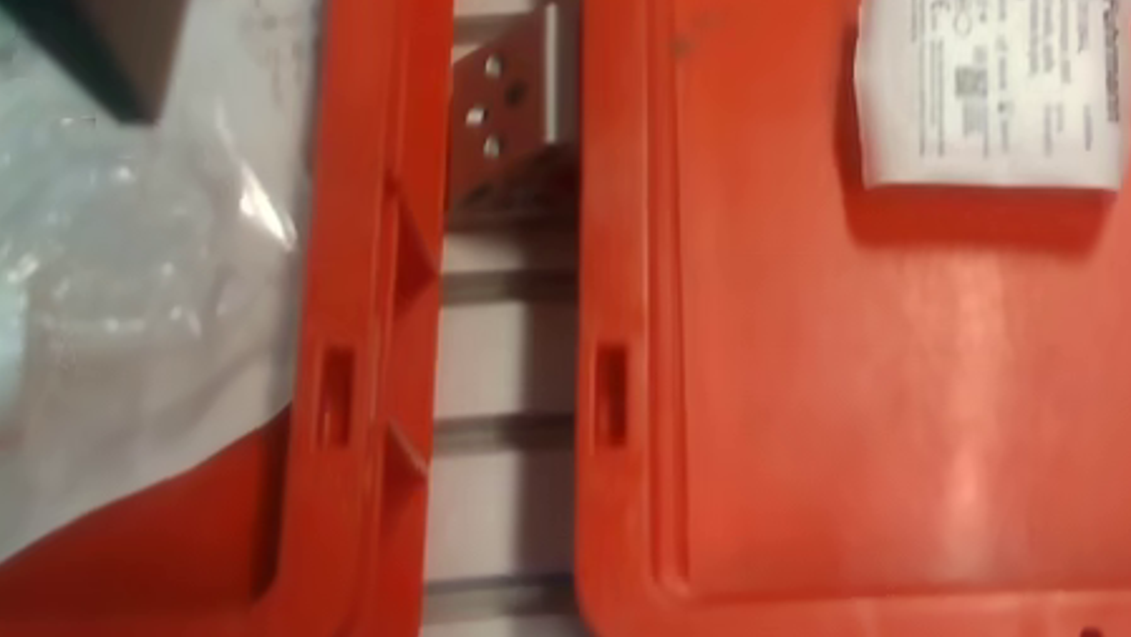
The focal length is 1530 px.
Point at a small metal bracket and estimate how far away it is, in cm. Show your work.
Position in the image: (515, 101)
Endpoints: (511, 23), (511, 217)
Span in the image = 217 - 23 = 194 px
Actual span ≈ 5.2 cm
Depth = focal length * actual span / span in the image = 1530 * 5.2 / 194 = 41.0 cm
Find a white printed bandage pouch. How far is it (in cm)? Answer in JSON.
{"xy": [996, 69], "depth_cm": 40.2}
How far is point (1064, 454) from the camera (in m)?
0.39
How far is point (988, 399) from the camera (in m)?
0.39
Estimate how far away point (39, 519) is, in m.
0.37
